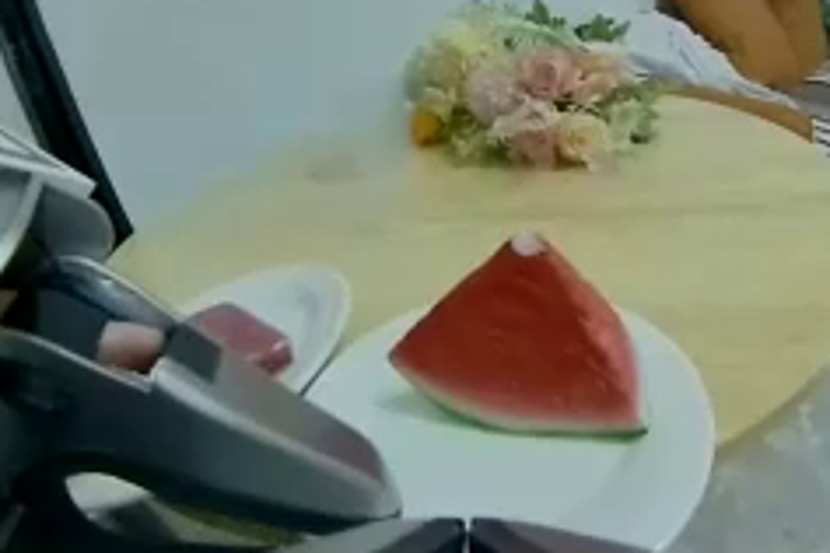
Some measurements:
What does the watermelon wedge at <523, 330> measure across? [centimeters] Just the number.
6.2
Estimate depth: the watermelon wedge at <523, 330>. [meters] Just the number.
0.171
